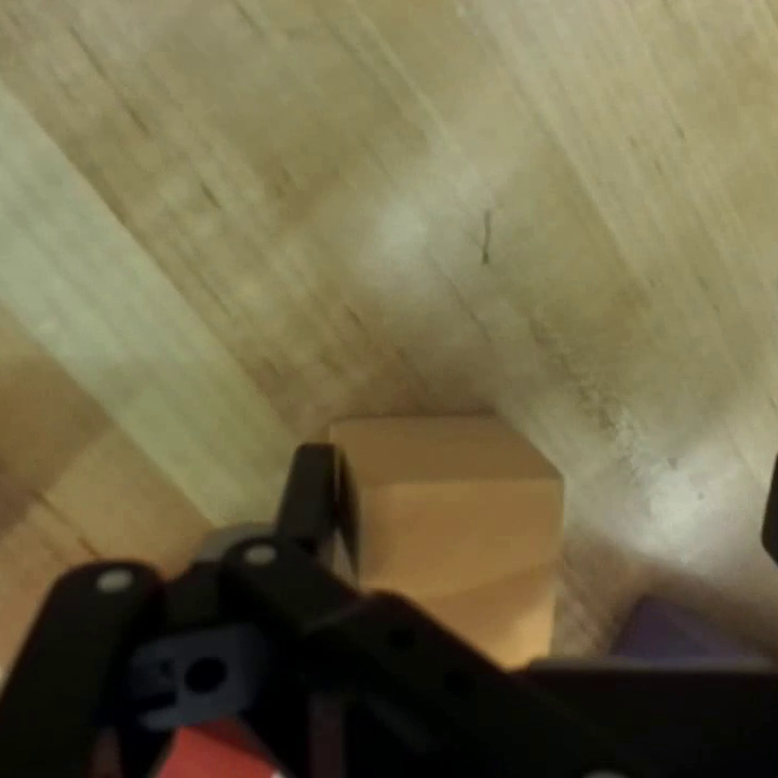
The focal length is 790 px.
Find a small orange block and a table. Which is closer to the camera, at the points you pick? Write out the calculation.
Small orange block: pixel (458, 540), depth ≈ 13.8 cm
Table: pixel (364, 237), depth ≈ 15.8 cm
Compare the depths: 13.8 < 15.8
Closer: small orange block
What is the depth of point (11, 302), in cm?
14.8
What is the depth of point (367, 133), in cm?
15.3
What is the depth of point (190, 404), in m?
0.159
